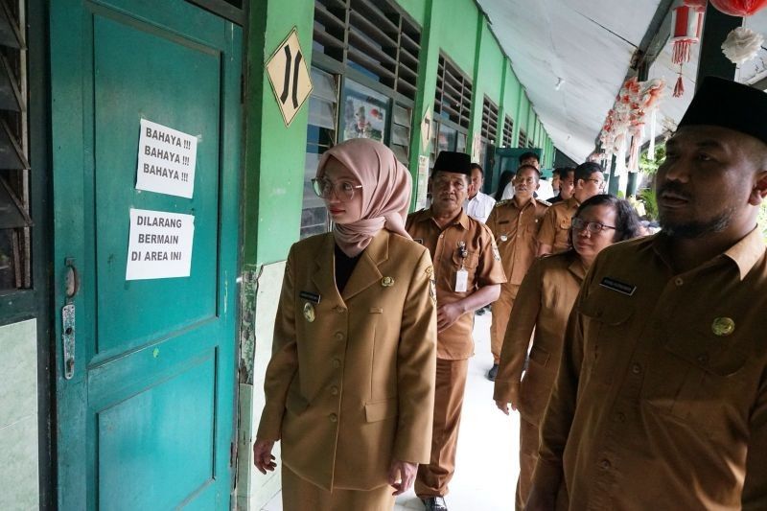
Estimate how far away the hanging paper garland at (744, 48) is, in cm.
202.0
